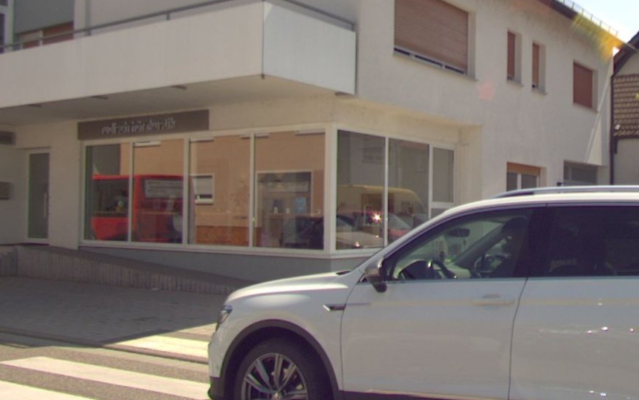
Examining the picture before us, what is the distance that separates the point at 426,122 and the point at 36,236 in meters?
11.0

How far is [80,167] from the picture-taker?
1828 centimetres

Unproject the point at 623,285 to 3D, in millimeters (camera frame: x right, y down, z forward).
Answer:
(1558, 428, 3629)

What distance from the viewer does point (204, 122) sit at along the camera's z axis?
15.4 meters

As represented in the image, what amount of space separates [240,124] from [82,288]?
4.41m

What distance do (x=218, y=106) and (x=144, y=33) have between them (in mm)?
2509

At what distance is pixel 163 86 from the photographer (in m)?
12.7

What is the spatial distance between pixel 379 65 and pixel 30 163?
11.0 m

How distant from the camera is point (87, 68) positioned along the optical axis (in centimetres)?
1407

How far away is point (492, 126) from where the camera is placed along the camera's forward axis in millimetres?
16616

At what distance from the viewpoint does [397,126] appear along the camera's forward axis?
14755 millimetres

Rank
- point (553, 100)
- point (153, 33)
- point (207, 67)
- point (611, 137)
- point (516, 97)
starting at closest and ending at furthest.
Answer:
point (207, 67), point (153, 33), point (516, 97), point (553, 100), point (611, 137)

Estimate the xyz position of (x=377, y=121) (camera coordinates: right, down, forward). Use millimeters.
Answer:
(1136, -1475, 14276)

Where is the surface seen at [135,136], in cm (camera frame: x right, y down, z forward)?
(-391, -134, 1678)

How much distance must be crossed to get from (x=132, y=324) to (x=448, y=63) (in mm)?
8362

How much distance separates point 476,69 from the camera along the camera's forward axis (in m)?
16.1

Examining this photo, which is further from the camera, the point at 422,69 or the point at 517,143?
the point at 517,143

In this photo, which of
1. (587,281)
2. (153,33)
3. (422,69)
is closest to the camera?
(587,281)

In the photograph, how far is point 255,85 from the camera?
1248 cm

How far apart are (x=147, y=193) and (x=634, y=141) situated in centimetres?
1698

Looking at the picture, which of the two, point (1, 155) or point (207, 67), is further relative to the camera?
point (1, 155)

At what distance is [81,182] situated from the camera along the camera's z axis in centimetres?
1828

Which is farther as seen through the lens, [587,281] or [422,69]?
[422,69]
